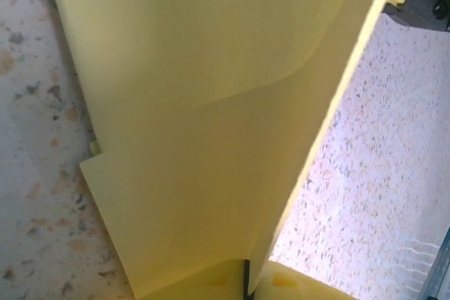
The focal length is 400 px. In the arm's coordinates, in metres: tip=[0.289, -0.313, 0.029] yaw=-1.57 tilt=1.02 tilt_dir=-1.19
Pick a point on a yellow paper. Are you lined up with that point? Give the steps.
Yellow paper: at (216, 10)
Going straight down, the gripper lands at: (218, 271)
Gap right in the picture ≈ -0.008 m
Gap up in the picture ≈ 0.061 m
Picture right, in the arm's axes = (cos(yaw), sin(yaw)) = (cos(-1.57), sin(-1.57)) = (0.001, -1.000)
Picture up, in the arm's axes = (-sin(yaw), cos(yaw)) = (1.000, 0.001)
Move = gap right * picture right + gap up * picture up = -0.008 * (0.001, -1.000) + 0.061 * (1.000, 0.001) = (0.061, 0.008) m
Goal = tip + move = (0.289, -0.313) + (0.061, 0.008) = (0.350, -0.305) m
Distance to move = sqrt(0.061^2 + 0.008^2) = 0.062 m
Lined up (within 0.02 m)? 0.062 >= 0.02, so no
